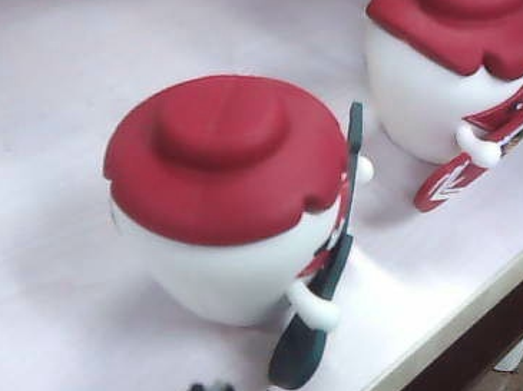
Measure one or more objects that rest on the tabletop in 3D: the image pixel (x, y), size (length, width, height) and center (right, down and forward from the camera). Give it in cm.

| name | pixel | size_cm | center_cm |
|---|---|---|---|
| red and white figurine | [232, 192] | [6.3, 5.0, 7.5] | [-0.8, 0.7, 19.1] |

